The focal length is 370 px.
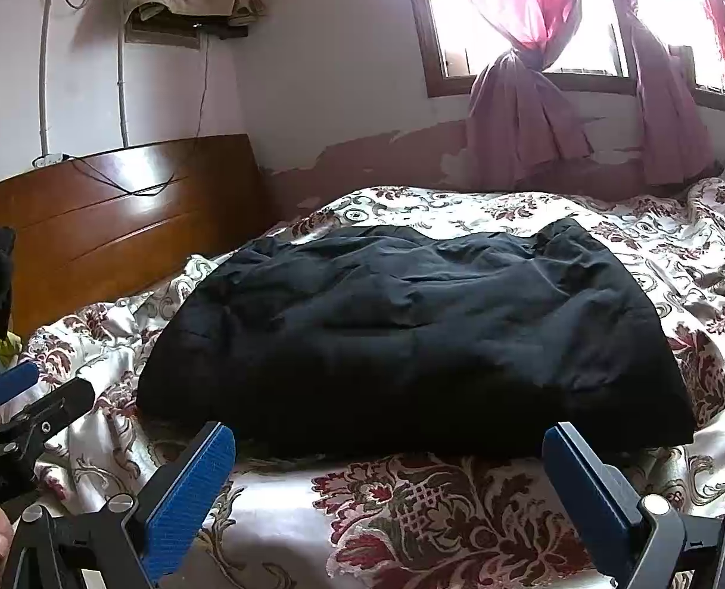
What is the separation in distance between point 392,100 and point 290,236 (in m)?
0.773

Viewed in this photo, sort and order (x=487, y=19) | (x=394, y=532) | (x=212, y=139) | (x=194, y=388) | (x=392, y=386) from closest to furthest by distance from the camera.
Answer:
(x=394, y=532), (x=392, y=386), (x=194, y=388), (x=487, y=19), (x=212, y=139)

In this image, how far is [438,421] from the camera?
0.768 ft

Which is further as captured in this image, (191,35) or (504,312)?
(191,35)

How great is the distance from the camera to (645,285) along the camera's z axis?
397 mm

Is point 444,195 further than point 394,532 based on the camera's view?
Yes

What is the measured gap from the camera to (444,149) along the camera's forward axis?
4.733 ft

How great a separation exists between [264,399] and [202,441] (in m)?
0.213

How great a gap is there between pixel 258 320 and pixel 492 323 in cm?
21.8

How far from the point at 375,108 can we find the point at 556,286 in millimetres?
1429

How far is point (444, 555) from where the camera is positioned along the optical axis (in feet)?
0.572

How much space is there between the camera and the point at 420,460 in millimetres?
231

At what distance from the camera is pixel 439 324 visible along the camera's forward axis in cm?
27.6

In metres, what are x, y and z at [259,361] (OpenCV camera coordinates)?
(-0.091, 0.058, 0.313)

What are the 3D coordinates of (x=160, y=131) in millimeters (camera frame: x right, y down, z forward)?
(-814, -665, 1213)

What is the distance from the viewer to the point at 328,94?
1502 mm

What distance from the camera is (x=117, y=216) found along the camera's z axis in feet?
3.338

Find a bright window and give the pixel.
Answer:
(615, 38)
